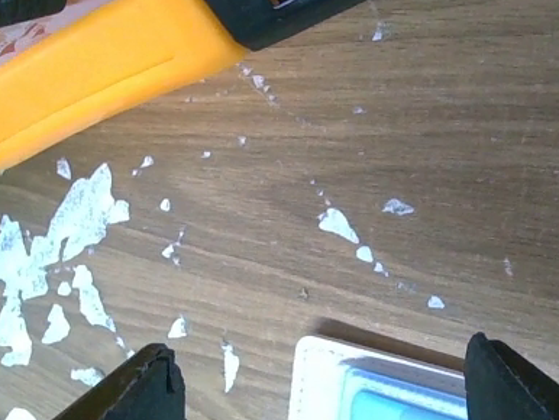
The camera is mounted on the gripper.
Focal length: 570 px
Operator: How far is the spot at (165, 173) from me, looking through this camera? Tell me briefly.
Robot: Relative to the camera, the spot at (165, 173) sits at a depth of 7.9 inches.
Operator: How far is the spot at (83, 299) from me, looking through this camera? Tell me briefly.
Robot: Relative to the camera, the spot at (83, 299) sits at a depth of 8.8 inches.
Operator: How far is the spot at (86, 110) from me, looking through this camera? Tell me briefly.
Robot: Relative to the camera, the spot at (86, 110) sits at a depth of 6.9 inches.
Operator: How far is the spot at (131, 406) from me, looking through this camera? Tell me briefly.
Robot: Relative to the camera, the spot at (131, 406) sits at a depth of 3.0 inches.
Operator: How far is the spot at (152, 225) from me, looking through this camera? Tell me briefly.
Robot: Relative to the camera, the spot at (152, 225) sits at a depth of 8.0 inches.
